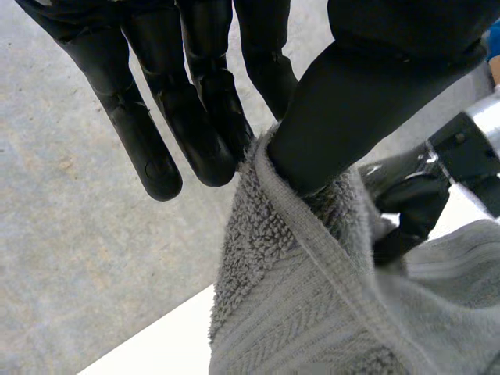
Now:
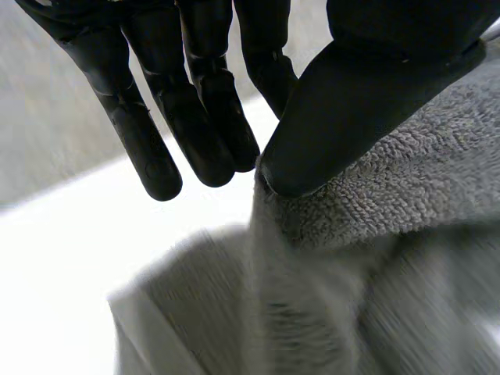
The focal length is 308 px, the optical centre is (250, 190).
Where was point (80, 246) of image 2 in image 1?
out of view
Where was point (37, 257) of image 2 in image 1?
out of view
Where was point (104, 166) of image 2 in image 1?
[153, 324]
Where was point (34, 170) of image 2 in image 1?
[98, 337]
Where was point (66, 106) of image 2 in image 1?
[124, 280]
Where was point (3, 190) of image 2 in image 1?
[73, 358]
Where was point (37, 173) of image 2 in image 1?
[100, 339]
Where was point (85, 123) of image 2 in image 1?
[138, 290]
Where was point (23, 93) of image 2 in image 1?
[94, 276]
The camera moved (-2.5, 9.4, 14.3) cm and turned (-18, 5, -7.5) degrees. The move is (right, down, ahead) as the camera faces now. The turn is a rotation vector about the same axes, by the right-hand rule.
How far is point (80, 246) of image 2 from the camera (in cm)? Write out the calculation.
In image 1: out of view, so can't triangulate
Estimated depth ≈ 38.9 cm
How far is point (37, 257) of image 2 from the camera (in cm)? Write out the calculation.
In image 1: out of view, so can't triangulate
Estimated depth ≈ 39.0 cm
